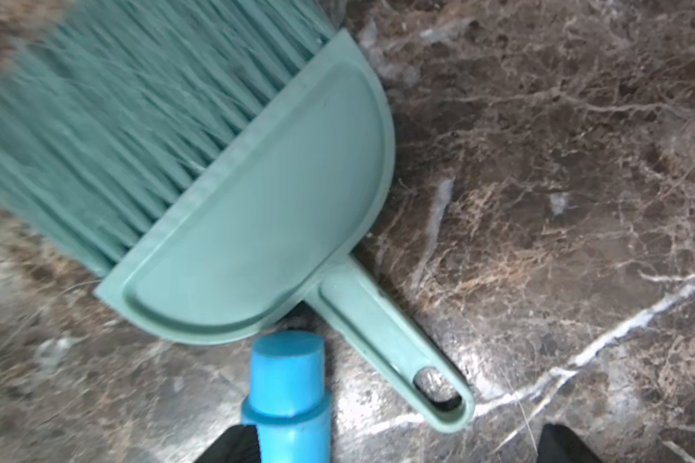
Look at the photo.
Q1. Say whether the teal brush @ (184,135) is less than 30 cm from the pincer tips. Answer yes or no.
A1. Yes

